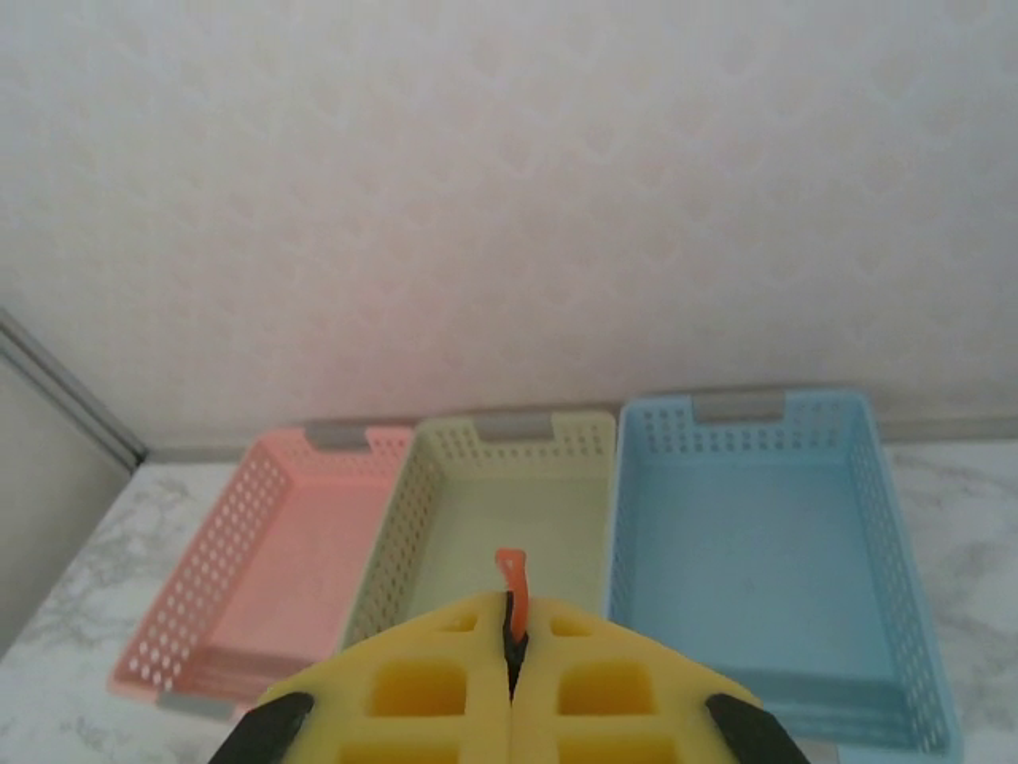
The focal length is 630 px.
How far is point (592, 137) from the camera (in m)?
0.455
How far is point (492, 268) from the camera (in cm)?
55.9
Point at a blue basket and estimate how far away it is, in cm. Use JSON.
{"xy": [761, 556], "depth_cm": 54.0}
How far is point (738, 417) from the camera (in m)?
0.578
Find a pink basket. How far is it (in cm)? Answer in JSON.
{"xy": [252, 605], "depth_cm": 65.4}
